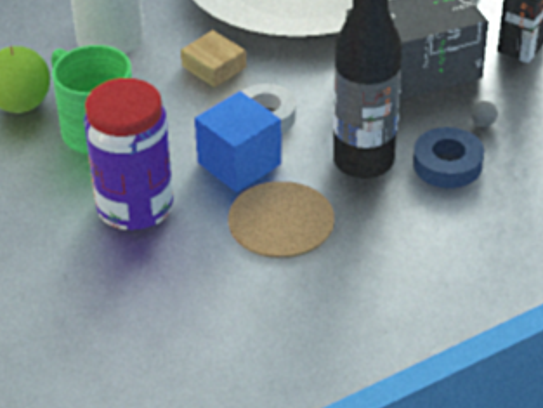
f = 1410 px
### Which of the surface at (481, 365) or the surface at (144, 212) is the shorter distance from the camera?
the surface at (481, 365)

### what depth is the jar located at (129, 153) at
4.1 ft

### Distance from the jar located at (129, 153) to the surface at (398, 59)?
0.8 ft

